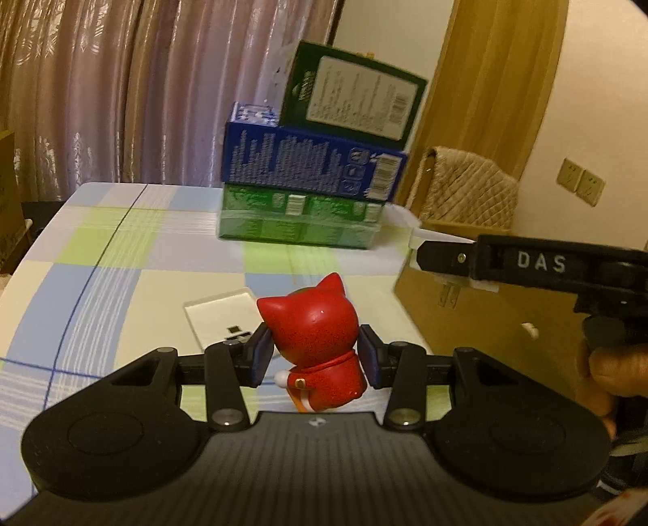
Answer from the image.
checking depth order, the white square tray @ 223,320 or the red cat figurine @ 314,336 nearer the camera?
Comparing the white square tray @ 223,320 and the red cat figurine @ 314,336, the smaller distance from the camera belongs to the red cat figurine.
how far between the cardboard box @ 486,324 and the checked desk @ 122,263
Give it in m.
The real-world distance between the cardboard box @ 486,324 and the checked desk @ 122,263 is approximately 0.459 metres.
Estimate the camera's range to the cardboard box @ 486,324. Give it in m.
The distance from the camera to the cardboard box @ 486,324 is 0.278 metres.
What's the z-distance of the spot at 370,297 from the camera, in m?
The distance between the lens and the spot at 370,297 is 0.434 metres.
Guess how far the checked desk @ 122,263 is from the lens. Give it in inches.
The camera is separated from the checked desk @ 122,263 by 14.0 inches.
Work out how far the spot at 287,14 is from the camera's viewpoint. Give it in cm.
The spot at 287,14 appears at a camera distance of 100.2 centimetres.
